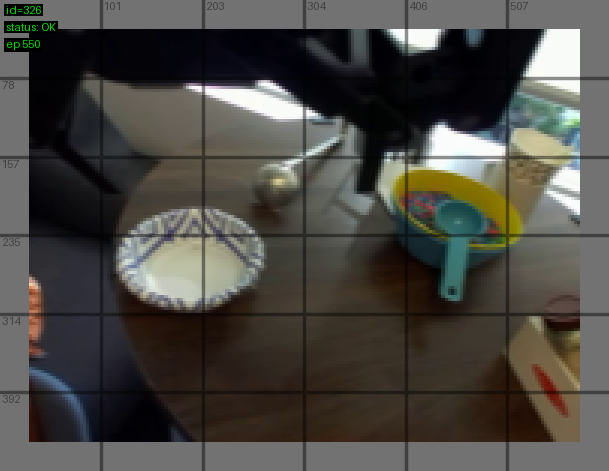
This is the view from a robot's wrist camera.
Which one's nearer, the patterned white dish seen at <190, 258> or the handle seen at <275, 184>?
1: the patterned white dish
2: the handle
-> 1
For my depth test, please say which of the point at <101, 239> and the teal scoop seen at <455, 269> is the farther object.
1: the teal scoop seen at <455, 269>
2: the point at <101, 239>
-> 2
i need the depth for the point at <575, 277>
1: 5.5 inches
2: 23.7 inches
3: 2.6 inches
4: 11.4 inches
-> 2
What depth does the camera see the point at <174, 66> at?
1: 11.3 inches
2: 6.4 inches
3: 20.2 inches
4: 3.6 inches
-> 4
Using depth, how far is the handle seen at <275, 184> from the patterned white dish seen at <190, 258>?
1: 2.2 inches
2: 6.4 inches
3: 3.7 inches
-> 2
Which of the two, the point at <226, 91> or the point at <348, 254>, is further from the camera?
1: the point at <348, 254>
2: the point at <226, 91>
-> 2
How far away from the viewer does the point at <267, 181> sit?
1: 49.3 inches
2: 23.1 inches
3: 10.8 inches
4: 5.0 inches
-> 2
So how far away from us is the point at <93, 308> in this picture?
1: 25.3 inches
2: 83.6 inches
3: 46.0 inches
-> 3
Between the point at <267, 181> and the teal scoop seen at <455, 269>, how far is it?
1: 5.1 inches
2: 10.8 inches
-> 2
